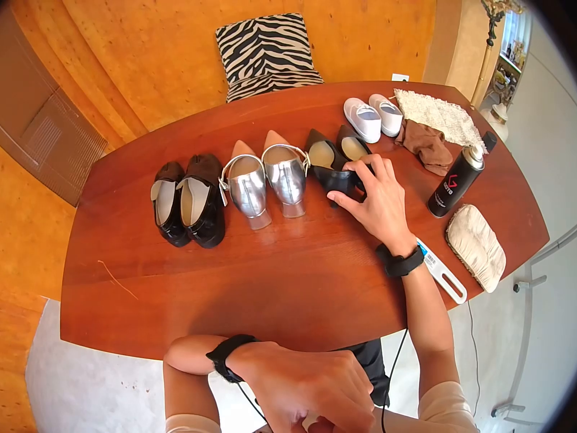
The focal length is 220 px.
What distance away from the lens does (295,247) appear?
0.42 metres

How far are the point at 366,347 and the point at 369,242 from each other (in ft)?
0.83

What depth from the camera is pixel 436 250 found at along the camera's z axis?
38.2 centimetres

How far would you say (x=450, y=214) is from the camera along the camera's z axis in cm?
40.4

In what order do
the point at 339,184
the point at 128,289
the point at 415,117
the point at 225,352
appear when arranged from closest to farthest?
the point at 225,352 < the point at 339,184 < the point at 128,289 < the point at 415,117

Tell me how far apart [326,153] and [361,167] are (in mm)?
183

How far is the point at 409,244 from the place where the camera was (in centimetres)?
30.3

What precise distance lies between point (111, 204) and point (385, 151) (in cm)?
82.2

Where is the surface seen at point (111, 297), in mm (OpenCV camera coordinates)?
(-429, 195, 387)

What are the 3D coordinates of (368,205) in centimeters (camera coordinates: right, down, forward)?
(12.2, -1.7, 32.2)

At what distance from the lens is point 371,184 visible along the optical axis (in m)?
0.31

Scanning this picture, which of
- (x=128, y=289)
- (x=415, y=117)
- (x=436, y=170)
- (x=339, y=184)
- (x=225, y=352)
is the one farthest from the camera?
(x=415, y=117)

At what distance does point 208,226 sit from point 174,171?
0.22 m

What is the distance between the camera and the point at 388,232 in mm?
308

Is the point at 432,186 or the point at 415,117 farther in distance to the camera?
the point at 415,117

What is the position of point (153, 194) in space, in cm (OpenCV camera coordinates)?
(-29.7, -5.2, 42.5)

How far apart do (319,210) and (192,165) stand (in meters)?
0.32

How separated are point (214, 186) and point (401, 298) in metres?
0.42

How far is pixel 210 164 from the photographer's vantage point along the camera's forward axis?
50.1 cm

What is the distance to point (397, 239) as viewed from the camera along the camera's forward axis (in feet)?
1.00

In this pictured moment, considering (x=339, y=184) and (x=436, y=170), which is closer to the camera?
(x=339, y=184)

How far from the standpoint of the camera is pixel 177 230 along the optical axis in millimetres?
427

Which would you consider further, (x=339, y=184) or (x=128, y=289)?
(x=128, y=289)
